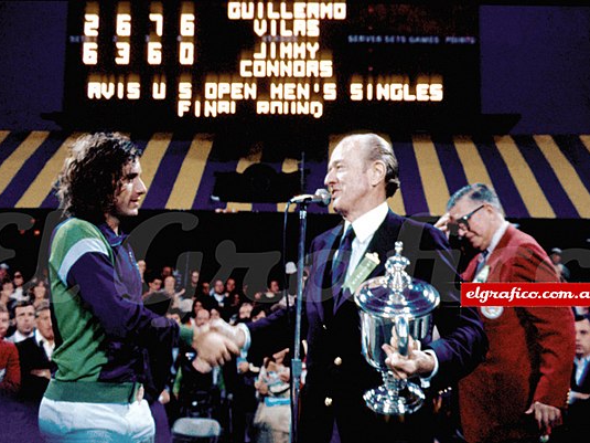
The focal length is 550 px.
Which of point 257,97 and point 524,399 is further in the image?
point 257,97

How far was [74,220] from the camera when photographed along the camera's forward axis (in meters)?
2.16

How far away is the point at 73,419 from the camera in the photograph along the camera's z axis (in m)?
2.08

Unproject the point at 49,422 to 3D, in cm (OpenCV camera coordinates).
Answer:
(-96, 78, 211)

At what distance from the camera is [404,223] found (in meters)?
2.55

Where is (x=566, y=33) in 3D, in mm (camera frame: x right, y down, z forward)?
(3797, -2625, 7731)

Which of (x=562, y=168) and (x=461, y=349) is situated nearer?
(x=461, y=349)

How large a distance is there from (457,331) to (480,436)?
87.7 inches

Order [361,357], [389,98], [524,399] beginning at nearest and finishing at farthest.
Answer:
[361,357] < [524,399] < [389,98]

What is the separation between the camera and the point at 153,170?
20.2ft

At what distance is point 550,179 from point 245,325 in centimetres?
454

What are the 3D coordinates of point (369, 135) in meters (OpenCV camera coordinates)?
(0.38, -0.43, 2.76)

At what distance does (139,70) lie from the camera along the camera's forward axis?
603cm

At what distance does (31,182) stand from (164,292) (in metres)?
2.66

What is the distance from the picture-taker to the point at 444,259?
2333 millimetres

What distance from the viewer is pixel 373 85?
6.08 m

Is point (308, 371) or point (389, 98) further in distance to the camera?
point (389, 98)

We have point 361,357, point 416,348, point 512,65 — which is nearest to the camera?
point 416,348

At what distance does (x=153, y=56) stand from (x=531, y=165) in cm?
441

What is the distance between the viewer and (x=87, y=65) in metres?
6.02

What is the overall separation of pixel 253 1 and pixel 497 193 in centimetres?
343

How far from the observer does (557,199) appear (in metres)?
5.88

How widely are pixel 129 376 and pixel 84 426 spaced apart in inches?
9.5
